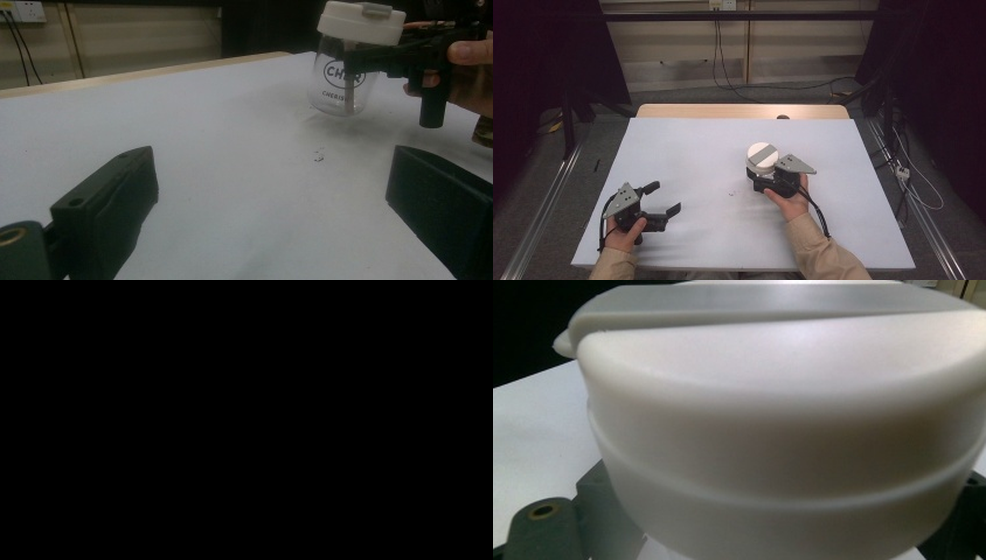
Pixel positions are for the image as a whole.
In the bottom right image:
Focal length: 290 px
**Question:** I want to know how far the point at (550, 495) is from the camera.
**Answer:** 21.0cm

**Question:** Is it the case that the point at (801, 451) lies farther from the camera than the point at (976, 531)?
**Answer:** No

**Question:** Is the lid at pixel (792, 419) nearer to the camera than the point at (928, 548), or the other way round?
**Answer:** The lid at pixel (792, 419)

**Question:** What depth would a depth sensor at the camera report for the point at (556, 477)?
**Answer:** 22.7cm

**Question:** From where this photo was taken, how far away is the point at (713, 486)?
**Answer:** 5.1cm

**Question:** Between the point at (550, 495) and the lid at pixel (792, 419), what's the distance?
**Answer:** 22.8cm

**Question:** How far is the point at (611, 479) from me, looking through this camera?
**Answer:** 6.9cm

